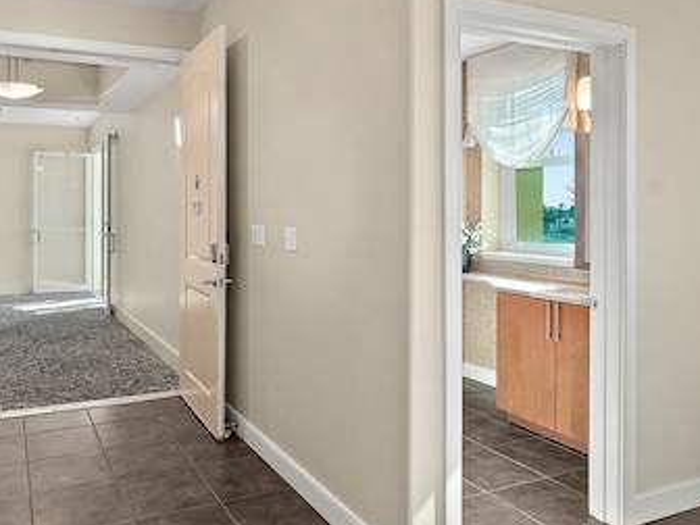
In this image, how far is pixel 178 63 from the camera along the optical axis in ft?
13.2

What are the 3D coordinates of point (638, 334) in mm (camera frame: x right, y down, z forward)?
(1179, 288, 2816)

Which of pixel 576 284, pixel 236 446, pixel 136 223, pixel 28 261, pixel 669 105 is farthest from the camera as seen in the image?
pixel 28 261

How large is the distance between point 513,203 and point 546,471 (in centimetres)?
218

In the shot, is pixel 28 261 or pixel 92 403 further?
pixel 28 261

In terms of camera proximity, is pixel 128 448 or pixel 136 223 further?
pixel 136 223

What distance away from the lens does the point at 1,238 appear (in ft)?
28.6

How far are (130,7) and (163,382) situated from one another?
2.71 metres

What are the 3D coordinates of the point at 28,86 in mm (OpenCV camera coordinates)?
(-3065, -1673, 5377)

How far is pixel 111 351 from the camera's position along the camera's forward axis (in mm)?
5503

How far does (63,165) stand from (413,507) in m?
8.65

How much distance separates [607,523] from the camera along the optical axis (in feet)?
9.44

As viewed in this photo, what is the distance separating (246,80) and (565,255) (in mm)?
2548

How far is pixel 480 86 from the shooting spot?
15.8ft

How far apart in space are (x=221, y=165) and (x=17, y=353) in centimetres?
327

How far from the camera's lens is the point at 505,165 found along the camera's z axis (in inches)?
190

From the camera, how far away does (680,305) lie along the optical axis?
2965mm

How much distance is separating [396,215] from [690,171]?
1.53m

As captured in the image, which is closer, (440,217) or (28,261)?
(440,217)

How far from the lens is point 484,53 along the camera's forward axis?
4.80 metres

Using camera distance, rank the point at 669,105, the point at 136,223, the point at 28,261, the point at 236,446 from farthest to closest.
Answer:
the point at 28,261
the point at 136,223
the point at 236,446
the point at 669,105

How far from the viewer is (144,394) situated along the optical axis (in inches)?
167

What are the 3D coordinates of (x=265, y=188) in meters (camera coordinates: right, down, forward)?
(-0.46, -0.40, 3.20)
